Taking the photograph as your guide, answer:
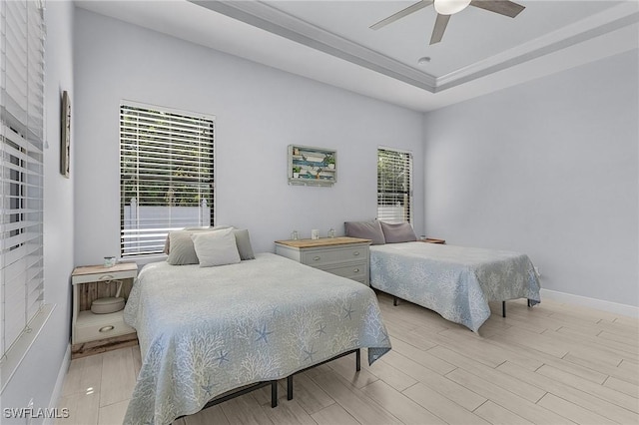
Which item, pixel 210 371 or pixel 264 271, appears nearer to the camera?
pixel 210 371

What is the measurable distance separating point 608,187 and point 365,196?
116 inches

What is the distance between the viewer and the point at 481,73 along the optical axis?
4.01 meters

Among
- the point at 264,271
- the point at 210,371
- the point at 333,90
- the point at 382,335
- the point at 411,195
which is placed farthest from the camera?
the point at 411,195

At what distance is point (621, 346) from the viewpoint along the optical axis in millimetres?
2611

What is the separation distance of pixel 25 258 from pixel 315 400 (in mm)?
1689

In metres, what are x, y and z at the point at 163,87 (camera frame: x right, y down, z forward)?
(-1.61, -1.29, 3.04)

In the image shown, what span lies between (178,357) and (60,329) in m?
1.21

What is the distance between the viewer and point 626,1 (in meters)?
2.77

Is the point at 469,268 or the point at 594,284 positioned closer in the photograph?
the point at 469,268

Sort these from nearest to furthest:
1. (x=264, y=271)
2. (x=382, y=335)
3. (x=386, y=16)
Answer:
1. (x=382, y=335)
2. (x=264, y=271)
3. (x=386, y=16)

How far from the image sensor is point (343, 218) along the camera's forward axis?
4504 millimetres

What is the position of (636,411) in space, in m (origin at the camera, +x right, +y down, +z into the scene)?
(1.90, 1.20, 1.77)

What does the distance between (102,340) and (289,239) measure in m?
2.13

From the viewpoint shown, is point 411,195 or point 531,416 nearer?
point 531,416

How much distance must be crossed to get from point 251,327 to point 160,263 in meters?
1.68

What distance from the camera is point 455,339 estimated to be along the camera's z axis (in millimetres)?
2754

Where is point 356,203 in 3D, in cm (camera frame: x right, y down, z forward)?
(59, -15, 467)

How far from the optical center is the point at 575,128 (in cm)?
371

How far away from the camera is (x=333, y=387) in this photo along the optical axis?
200 cm

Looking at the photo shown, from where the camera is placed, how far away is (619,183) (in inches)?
134

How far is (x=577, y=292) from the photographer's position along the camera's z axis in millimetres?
3703

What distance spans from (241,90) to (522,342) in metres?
3.92
